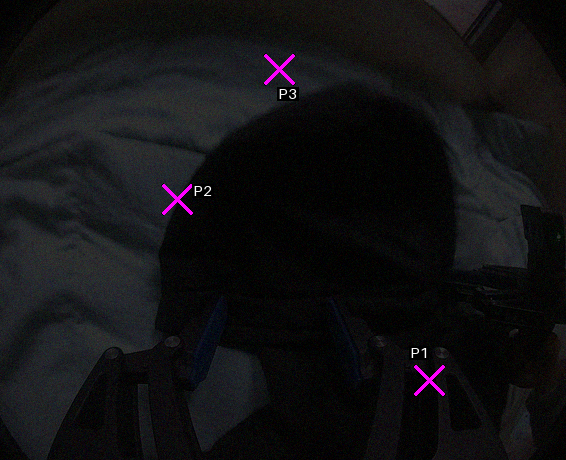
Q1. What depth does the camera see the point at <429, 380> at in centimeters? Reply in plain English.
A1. The point at <429, 380> has a depth from the camera of 5.1cm.

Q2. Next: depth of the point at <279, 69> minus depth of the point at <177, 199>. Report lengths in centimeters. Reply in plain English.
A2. The difference in camera distance, the point at <279, 69> minus the point at <177, 199>, is 10.0cm.

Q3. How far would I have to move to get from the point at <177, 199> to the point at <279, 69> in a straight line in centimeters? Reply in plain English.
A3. The direct distance between the point at <177, 199> and the point at <279, 69> works out to 22.2cm.

